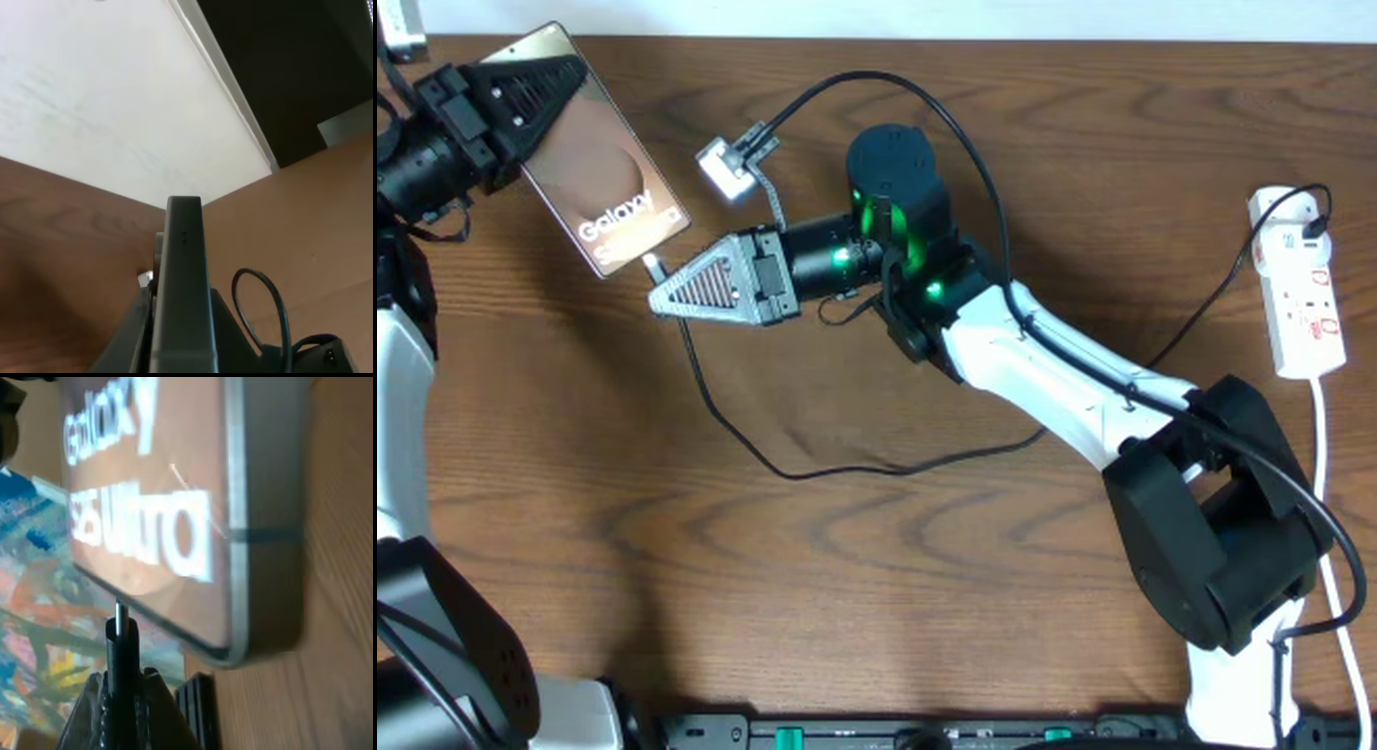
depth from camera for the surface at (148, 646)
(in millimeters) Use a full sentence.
The camera's distance to the surface at (148, 646) comes out to 1100 mm.
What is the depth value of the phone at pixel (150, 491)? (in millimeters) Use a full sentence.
The camera sees the phone at pixel (150, 491) at a depth of 51 mm.
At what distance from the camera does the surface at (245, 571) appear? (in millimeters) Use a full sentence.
The camera is separated from the surface at (245, 571) by 37 mm.
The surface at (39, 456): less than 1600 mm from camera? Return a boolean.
true
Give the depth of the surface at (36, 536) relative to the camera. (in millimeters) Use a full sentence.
From the look of it, the surface at (36, 536) is 837 mm from the camera.
